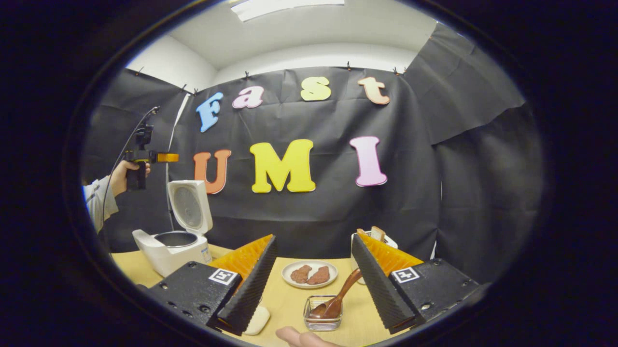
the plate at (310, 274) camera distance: 46.3 cm
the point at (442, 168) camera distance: 64.4 cm
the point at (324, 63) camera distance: 89.5 cm
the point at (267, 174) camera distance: 80.4 cm
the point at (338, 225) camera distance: 74.5 cm
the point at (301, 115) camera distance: 80.9 cm
